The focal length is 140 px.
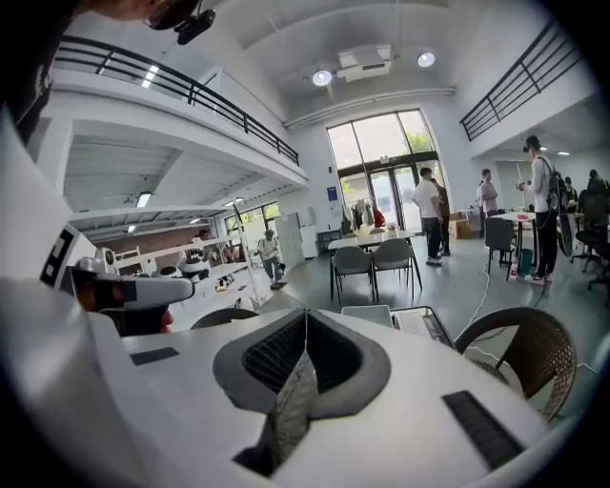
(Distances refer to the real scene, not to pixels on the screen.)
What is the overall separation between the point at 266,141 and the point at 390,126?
3925 millimetres

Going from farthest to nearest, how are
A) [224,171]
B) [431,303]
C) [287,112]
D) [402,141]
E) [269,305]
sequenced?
[287,112], [402,141], [224,171], [269,305], [431,303]

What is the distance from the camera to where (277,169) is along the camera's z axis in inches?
120.38

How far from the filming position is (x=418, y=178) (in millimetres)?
3542

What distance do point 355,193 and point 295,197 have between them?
6.723 feet

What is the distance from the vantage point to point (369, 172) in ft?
13.47

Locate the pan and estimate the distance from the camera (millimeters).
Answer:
[367,313], 439 millimeters

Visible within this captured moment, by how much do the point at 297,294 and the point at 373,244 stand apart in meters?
1.46

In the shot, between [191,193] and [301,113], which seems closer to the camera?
[191,193]

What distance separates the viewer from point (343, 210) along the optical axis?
4.42 m

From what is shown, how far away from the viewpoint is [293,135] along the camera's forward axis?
472.5 cm

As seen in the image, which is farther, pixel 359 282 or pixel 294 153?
pixel 294 153

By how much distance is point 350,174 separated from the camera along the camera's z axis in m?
4.36

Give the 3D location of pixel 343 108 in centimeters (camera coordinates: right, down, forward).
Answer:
(116.3, -411.8, 349.9)

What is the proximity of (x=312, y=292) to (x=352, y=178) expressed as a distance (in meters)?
3.77

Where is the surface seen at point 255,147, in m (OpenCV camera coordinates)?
(-0.897, -1.657, 2.242)

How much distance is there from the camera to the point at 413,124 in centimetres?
322.9

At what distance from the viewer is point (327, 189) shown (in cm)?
458.0
